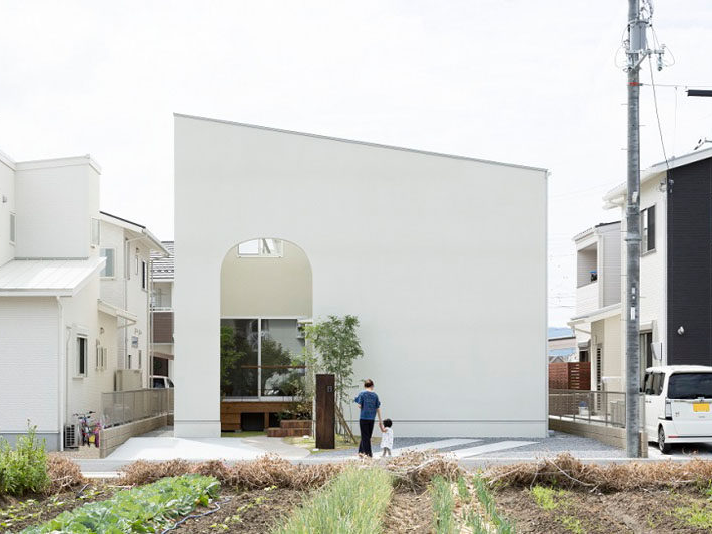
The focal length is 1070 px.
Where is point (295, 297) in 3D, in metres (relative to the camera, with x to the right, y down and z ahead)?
(-1.47, 0.74, 26.15)

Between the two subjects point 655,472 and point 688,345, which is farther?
point 688,345

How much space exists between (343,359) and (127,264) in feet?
36.3

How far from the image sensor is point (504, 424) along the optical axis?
908 inches

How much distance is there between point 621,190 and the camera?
27063mm

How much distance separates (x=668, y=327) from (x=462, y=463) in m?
9.30

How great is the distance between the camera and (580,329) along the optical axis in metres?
35.8

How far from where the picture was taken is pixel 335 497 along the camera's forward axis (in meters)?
9.93

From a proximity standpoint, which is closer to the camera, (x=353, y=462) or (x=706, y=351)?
(x=353, y=462)

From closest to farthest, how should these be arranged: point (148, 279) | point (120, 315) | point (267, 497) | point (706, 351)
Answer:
point (267, 497) < point (706, 351) < point (120, 315) < point (148, 279)

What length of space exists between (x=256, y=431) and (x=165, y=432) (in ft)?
7.40

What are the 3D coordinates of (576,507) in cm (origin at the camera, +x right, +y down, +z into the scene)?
(245, 267, 1187)

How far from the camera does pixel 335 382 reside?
2233 cm

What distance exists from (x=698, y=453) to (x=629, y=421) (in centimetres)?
269

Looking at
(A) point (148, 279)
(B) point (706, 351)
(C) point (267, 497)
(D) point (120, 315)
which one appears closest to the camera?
(C) point (267, 497)

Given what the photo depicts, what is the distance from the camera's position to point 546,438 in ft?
76.2

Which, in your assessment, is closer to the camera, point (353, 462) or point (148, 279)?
point (353, 462)

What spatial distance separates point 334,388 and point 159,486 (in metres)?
10.0

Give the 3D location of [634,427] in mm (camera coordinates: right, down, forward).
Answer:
(4954, 2851, 18996)

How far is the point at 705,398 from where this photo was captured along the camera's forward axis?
20469mm

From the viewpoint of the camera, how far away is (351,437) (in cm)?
2206

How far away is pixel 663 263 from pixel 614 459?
7342 mm

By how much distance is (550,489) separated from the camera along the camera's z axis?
13.2 m
